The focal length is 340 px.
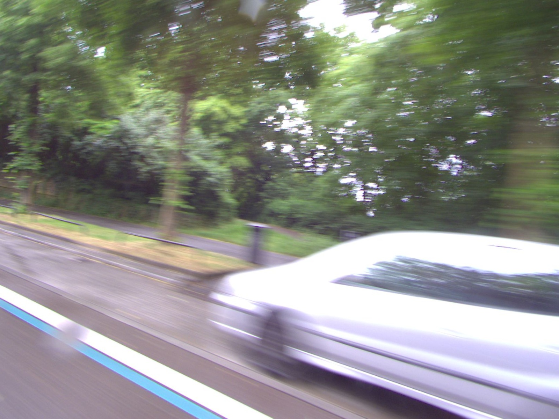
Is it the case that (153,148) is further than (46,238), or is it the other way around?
(153,148)

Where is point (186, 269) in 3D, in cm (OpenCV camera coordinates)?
(-203, 125, 744)

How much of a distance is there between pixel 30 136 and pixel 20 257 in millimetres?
8180

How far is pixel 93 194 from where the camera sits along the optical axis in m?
21.3

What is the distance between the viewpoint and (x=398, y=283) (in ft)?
14.2

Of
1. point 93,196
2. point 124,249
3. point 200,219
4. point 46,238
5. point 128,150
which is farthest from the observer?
point 93,196

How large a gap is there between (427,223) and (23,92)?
61.2 feet

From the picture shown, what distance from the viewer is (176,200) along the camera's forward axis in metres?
9.24

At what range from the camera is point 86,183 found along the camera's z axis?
70.6 ft

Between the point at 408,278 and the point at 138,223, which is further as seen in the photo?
the point at 138,223

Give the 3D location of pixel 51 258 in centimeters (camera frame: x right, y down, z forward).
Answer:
(-514, 106, 767)

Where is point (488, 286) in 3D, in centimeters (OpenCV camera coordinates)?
(203, 72, 336)

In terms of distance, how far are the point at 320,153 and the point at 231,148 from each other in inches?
292

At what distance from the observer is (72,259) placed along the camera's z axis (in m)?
7.98

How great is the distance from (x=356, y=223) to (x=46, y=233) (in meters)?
12.0

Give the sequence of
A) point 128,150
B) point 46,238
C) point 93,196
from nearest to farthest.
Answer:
point 46,238, point 128,150, point 93,196

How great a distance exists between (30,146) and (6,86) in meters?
2.26

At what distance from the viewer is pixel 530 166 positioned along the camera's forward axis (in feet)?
17.4

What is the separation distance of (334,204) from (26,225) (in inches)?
581

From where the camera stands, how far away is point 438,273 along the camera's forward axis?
9.46ft

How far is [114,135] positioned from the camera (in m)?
17.8

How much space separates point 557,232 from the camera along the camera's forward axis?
434 inches

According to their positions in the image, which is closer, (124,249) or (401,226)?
(124,249)
